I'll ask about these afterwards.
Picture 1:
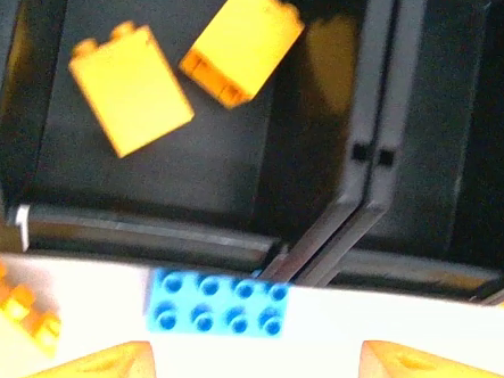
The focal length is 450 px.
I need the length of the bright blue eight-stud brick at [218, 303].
0.064 meters

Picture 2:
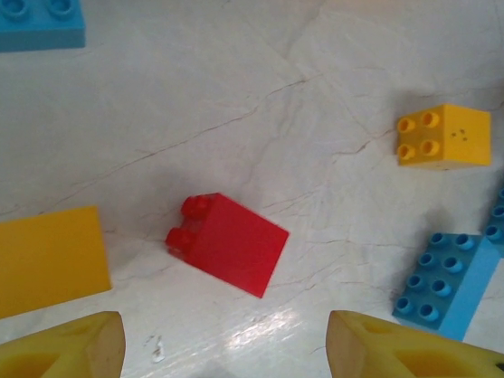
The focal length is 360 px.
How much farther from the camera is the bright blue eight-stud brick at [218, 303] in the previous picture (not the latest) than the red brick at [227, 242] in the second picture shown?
0.052 meters

